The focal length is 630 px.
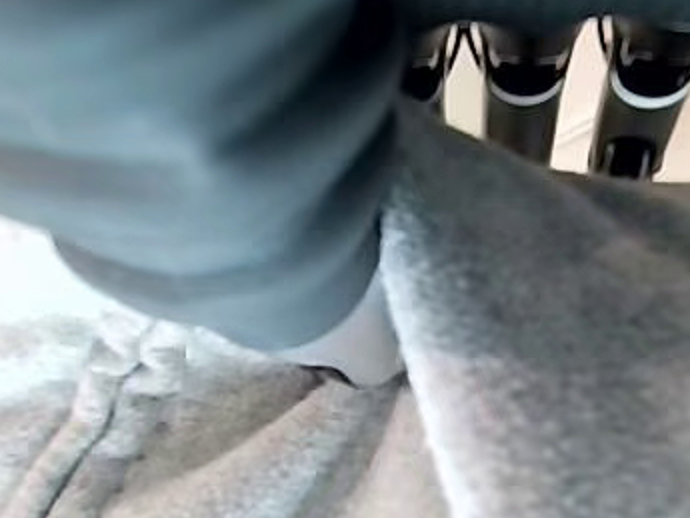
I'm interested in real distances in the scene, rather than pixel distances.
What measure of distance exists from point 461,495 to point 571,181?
0.044 m

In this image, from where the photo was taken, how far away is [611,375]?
0.071 metres

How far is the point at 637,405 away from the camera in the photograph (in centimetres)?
6.9

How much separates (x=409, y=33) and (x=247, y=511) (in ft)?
0.214

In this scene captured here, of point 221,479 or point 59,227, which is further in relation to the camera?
point 221,479

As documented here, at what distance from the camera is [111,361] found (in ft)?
0.322

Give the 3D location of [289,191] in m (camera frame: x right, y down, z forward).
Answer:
(-0.005, -0.006, 0.063)

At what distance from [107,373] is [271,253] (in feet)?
0.151

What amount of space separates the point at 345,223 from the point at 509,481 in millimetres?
34

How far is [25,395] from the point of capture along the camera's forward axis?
0.096 m

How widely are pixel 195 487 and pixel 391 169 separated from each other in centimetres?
5.3

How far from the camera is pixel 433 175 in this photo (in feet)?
0.272

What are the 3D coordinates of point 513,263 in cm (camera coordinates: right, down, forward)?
(2.1, 0.1, 7.7)

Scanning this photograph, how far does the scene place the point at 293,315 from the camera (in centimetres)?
7.8

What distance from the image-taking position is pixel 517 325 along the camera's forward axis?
74 millimetres

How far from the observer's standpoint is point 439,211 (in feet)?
0.263

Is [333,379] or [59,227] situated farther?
[333,379]

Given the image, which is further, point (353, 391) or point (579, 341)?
point (353, 391)

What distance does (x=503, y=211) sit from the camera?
0.081 metres

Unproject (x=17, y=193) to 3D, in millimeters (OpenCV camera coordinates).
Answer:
(-31, -6, 64)
